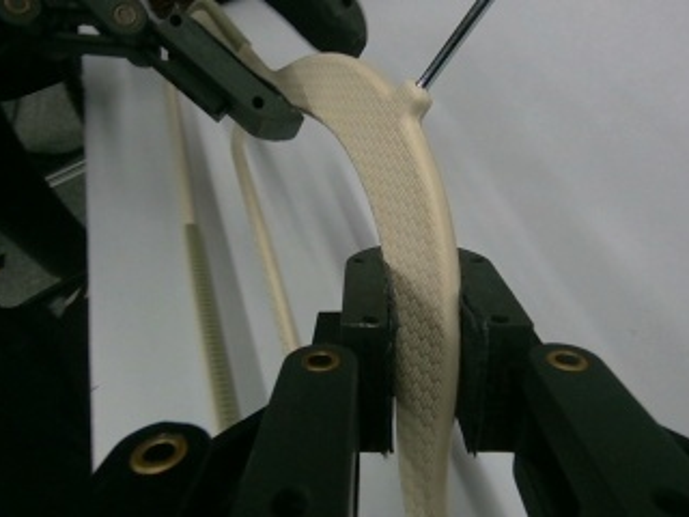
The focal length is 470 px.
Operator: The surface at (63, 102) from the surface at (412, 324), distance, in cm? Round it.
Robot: 169
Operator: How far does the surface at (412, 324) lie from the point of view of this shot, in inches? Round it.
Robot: 3
